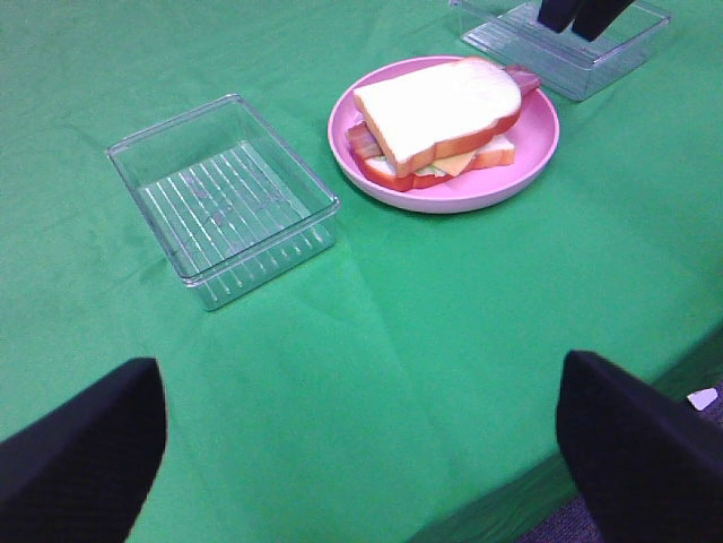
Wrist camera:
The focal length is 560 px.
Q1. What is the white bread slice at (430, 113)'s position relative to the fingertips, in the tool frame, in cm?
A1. 6.9 cm right / 0.7 cm up / 40.3 cm forward

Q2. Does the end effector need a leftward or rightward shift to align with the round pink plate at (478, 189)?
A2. right

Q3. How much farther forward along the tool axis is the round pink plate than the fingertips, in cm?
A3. 37.9 cm

